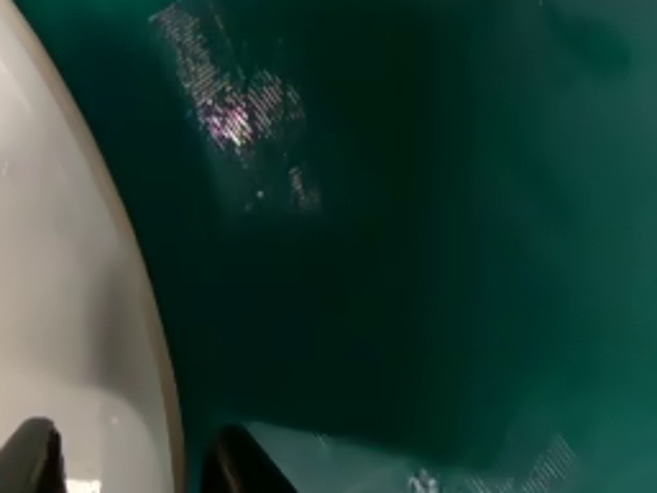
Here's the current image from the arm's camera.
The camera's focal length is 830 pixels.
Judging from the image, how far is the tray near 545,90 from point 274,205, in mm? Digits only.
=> 33
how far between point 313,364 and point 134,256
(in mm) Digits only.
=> 26
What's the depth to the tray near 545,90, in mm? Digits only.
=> 99
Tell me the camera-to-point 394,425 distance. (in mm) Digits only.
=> 110
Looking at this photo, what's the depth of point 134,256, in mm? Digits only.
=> 103
